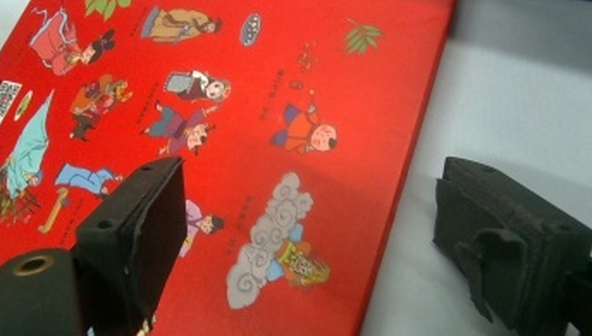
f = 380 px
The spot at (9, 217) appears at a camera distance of 169 mm.
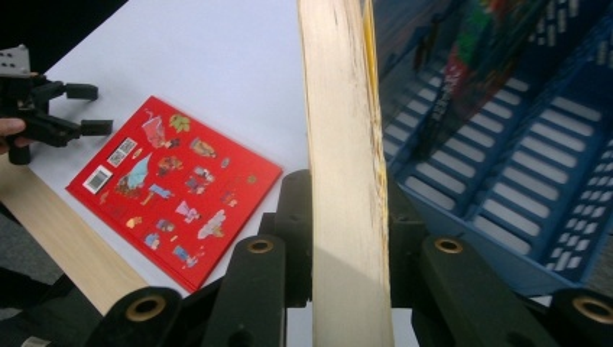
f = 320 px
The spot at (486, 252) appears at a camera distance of 268 mm.
